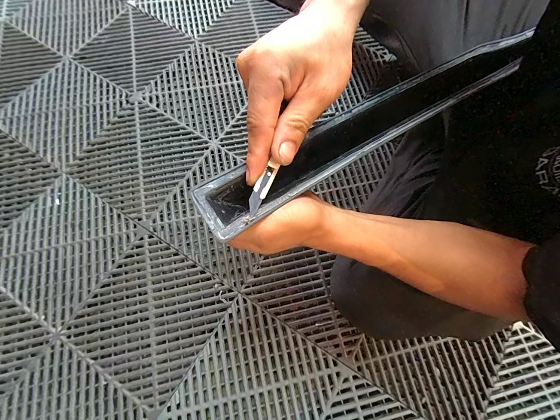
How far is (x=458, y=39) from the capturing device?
1.225ft

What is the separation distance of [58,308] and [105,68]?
48.2cm

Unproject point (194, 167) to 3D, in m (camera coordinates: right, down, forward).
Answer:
(-0.161, -0.080, 0.486)

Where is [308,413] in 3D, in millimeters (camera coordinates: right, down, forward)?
(41, 294, 372)

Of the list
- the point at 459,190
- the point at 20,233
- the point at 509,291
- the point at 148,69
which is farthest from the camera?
the point at 148,69

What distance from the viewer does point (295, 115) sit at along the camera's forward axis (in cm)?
19.1

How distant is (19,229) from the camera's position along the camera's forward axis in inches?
17.54

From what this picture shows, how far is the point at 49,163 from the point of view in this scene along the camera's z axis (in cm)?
48.2

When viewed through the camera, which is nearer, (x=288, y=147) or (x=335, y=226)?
(x=288, y=147)

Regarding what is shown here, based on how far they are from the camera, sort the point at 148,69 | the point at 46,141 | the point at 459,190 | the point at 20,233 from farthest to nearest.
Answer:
1. the point at 148,69
2. the point at 46,141
3. the point at 20,233
4. the point at 459,190

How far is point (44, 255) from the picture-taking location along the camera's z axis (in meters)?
0.43

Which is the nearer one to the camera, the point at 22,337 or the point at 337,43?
the point at 337,43

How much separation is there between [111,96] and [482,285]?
681 millimetres

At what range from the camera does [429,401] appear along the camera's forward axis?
1.248ft

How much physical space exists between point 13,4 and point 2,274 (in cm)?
62.3

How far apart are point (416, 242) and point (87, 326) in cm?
48.0

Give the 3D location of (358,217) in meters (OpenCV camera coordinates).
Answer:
(0.074, 0.007, 0.244)

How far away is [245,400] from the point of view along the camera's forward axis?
0.38 metres

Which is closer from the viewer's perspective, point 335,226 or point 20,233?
point 335,226

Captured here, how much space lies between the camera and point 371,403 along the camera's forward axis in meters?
0.38

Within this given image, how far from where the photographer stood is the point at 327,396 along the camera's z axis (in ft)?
1.25

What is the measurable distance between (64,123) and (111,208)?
0.712ft

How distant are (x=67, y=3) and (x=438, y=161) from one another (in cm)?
87.0
